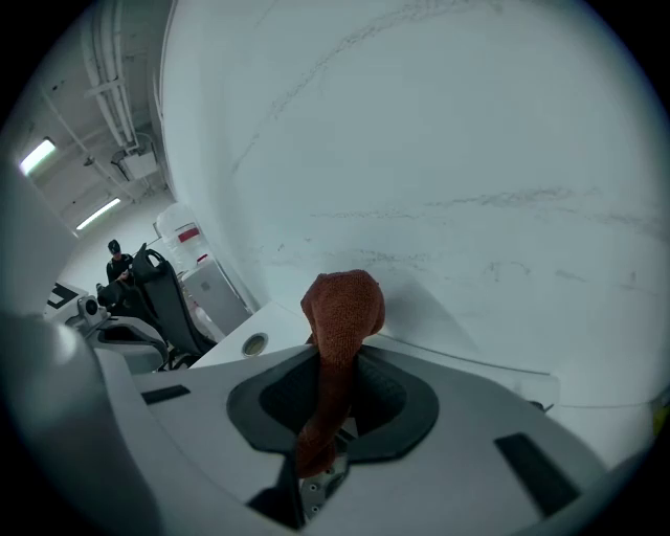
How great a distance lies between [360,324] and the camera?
95mm

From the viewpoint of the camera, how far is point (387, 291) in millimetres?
132

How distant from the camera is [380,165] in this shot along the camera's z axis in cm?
8.2

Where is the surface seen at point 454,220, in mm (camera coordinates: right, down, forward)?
(65, -26, 72)

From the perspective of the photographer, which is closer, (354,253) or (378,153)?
(378,153)

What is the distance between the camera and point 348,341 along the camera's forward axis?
0.089 meters

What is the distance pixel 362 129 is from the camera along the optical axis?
75 mm

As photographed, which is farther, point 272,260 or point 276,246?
point 272,260

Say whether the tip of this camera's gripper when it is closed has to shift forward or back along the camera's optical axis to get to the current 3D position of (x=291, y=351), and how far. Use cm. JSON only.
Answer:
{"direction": "back", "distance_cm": 1.9}

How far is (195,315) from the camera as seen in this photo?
1105 mm

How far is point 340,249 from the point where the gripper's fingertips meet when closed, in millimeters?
79

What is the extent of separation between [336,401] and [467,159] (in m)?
0.156

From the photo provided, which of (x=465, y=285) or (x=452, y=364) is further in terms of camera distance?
(x=452, y=364)

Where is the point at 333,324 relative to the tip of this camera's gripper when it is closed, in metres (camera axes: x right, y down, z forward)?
(0.006, -0.019, -0.014)

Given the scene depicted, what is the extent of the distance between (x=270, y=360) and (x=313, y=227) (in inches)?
4.64

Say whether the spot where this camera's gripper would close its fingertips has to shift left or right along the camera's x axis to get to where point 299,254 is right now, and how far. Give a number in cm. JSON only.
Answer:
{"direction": "left", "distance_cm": 3.8}

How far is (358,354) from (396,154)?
117 mm

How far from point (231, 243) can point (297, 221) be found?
384 millimetres

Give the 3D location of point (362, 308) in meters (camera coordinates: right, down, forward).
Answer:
(0.017, 0.026, 0.098)

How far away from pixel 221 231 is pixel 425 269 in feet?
1.919

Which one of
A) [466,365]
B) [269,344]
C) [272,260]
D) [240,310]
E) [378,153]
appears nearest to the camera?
[378,153]

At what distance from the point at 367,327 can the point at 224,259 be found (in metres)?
0.870

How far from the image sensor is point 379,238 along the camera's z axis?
0.111m

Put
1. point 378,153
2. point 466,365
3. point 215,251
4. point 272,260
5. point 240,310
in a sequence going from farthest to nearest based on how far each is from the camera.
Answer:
1. point 240,310
2. point 215,251
3. point 272,260
4. point 466,365
5. point 378,153

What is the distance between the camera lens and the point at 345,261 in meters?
0.146

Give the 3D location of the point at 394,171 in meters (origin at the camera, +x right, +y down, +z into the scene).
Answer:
(0.033, -0.055, 0.079)

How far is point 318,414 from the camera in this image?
85mm
